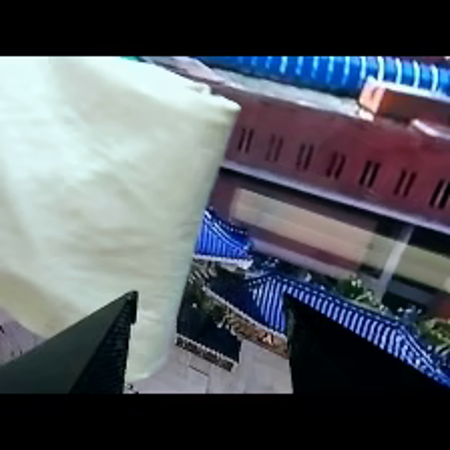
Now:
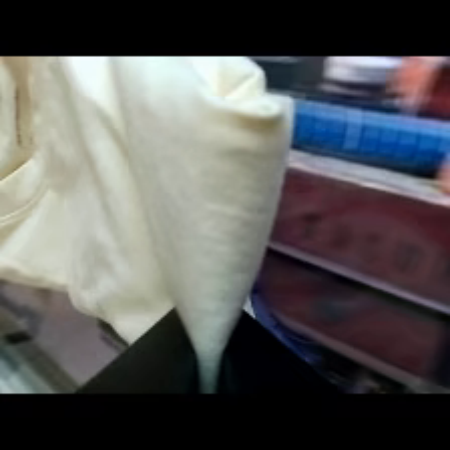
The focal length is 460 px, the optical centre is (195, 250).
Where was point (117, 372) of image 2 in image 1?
on the gripper
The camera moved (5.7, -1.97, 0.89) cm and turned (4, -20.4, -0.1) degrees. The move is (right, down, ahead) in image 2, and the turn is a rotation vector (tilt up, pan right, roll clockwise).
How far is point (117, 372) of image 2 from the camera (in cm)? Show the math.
Match in image 1: it moves with the camera, so can't triangulate
Depth by eye ≈ 10.3 cm
